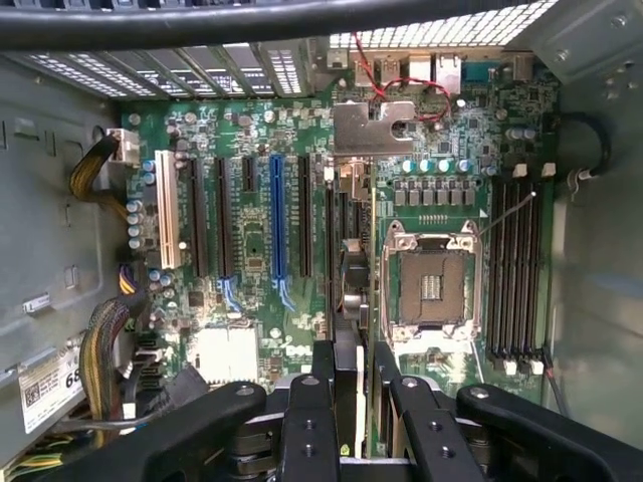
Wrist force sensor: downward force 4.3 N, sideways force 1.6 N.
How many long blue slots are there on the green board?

One

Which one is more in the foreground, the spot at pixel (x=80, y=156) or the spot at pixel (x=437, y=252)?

Looks like the spot at pixel (x=80, y=156).

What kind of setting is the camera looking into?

It is looking into an open metal computer case with a green circuit board inside.

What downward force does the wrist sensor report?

4.3 N

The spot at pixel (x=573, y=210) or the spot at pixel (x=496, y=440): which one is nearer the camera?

The spot at pixel (x=496, y=440) is closer to the camera.

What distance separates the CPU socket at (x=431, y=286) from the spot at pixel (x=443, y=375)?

Best guess: 7.3 cm.

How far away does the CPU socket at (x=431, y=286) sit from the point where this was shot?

Maybe 30.2 cm.

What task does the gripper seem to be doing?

It seems to be putting a circuit card into a computer or taking one out.

